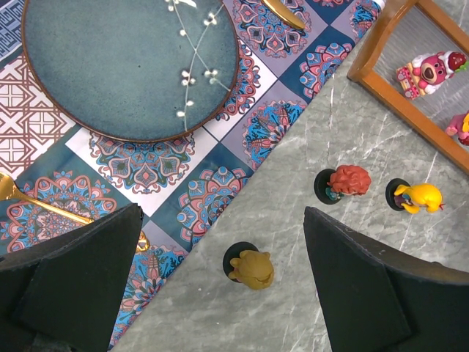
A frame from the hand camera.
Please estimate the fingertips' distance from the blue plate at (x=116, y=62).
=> 23.9 cm
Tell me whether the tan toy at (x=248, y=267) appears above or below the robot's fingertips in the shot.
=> Below
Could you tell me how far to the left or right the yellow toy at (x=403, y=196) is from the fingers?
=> 23.3 cm to the right
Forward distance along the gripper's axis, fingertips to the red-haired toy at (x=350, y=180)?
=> 12.6 cm
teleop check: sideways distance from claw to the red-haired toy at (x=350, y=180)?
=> 13.8 cm to the right
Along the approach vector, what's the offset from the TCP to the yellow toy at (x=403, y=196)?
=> 14.7 cm
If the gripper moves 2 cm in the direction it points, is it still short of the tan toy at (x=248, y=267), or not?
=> Yes
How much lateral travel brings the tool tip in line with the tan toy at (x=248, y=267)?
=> 2.0 cm to the right
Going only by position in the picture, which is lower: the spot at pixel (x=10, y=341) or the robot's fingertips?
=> The spot at pixel (x=10, y=341)
